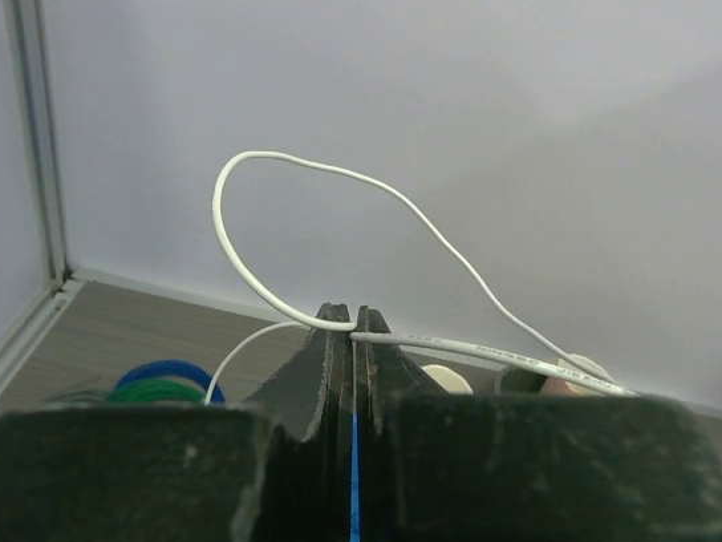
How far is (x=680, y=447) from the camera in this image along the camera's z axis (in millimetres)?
33

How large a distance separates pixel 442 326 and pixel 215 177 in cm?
42.0

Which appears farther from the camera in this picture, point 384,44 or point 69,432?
point 384,44

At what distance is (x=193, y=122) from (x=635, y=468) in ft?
2.317

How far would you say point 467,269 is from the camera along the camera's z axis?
0.759 m

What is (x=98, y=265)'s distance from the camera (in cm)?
81.9

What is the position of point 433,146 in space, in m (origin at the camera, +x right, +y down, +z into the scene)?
(0.093, -0.160, 0.665)

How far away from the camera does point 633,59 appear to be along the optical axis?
1.918 feet

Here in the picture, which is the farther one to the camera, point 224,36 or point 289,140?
point 289,140

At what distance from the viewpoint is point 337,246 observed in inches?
30.28

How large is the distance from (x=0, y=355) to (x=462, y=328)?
0.665 metres

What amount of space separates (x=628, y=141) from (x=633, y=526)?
28.15 inches

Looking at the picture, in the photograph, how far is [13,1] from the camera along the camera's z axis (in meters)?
0.568

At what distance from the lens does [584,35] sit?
0.572m

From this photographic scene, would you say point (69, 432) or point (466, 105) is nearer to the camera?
point (69, 432)

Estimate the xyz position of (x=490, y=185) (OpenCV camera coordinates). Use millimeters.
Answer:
(173, -115, 693)

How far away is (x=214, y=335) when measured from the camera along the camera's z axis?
0.765 m

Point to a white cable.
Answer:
[339, 170]
